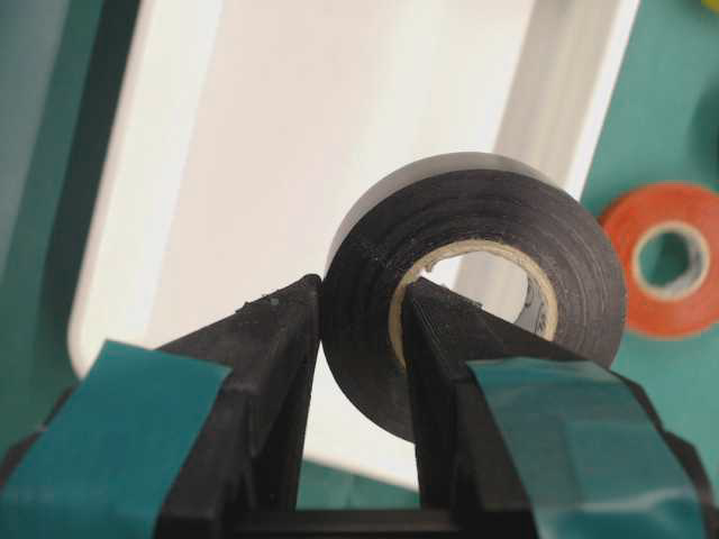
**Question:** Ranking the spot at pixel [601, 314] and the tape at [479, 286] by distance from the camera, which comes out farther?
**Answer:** the tape at [479, 286]

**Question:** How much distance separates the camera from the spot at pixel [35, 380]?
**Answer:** approx. 39 centimeters

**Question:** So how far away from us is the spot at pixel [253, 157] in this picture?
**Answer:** approx. 37 centimeters

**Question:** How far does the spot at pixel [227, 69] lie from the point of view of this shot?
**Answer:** approx. 37 centimeters

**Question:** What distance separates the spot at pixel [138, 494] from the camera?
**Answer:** approx. 7 centimeters

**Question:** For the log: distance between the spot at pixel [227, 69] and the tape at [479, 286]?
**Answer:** approx. 17 centimeters

